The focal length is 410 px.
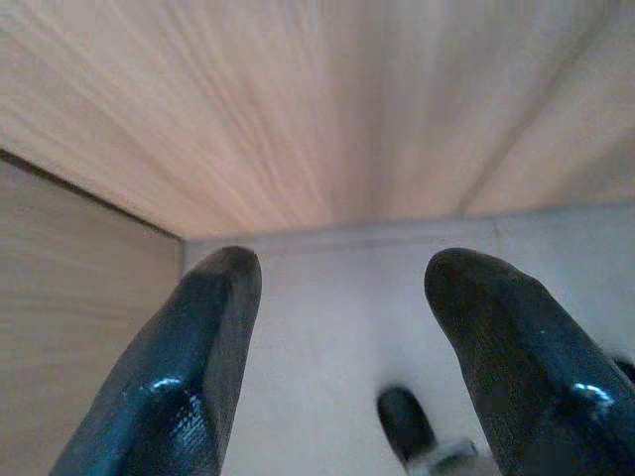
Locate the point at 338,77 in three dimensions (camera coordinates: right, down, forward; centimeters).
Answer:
(1.3, -11.0, 28.1)

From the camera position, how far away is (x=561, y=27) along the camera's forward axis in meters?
0.25

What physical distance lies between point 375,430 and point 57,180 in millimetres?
550

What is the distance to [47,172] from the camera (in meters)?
0.40

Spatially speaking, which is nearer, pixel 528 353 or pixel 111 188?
pixel 528 353

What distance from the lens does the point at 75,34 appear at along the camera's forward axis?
22.5cm

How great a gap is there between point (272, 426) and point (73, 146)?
1.654 ft

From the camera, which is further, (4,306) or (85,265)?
(85,265)

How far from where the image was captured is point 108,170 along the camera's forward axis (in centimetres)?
39.8

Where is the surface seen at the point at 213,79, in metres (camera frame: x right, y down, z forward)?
(-0.072, -0.106, 0.272)

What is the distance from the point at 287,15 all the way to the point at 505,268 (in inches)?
7.85

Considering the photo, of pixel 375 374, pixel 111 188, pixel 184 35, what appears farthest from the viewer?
pixel 375 374

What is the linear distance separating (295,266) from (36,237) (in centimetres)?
38.1

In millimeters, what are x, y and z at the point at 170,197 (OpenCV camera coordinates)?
(-184, -46, 494)

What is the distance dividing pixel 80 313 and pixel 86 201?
0.13 meters

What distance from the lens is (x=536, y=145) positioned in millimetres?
422

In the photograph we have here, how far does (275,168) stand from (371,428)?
440 mm

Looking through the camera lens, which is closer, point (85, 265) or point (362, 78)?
point (362, 78)

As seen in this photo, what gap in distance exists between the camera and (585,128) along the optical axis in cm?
39.0

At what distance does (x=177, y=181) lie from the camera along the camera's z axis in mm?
444

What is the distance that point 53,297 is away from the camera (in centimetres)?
41.3

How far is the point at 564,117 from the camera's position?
364 mm

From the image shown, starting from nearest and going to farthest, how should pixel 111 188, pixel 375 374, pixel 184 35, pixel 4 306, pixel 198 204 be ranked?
pixel 184 35, pixel 4 306, pixel 111 188, pixel 198 204, pixel 375 374
